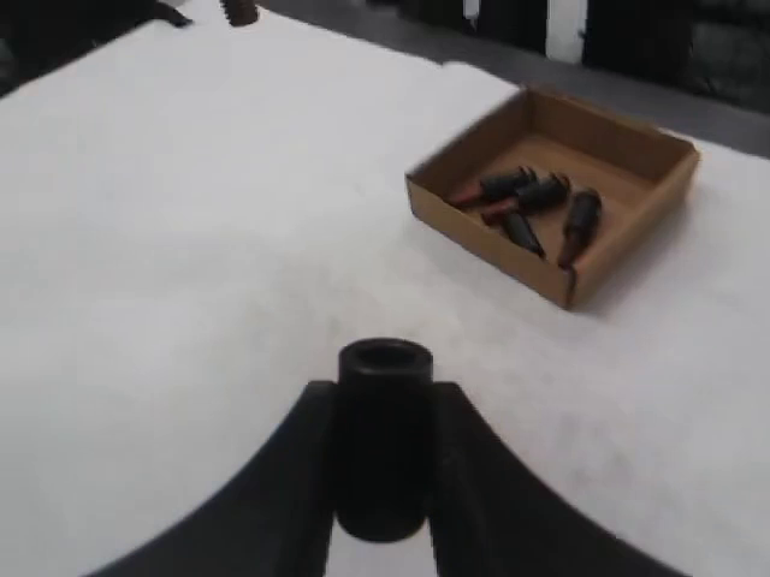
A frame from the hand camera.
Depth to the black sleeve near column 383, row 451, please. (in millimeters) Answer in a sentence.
The distance between the lens and the black sleeve near column 383, row 451 is 105mm.

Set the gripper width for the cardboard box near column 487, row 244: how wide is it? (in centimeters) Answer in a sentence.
The physical width of the cardboard box near column 487, row 244 comes out to 15.9cm.

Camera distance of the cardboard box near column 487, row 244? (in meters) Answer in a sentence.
From where the picture was taken, the cardboard box near column 487, row 244 is about 0.416m away.

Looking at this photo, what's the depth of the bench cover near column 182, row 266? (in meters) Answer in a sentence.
Seen from the camera, the bench cover near column 182, row 266 lies at a depth of 0.464m.

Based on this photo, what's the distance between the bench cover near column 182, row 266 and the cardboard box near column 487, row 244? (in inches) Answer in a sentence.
The bench cover near column 182, row 266 and the cardboard box near column 487, row 244 are 9.3in apart.

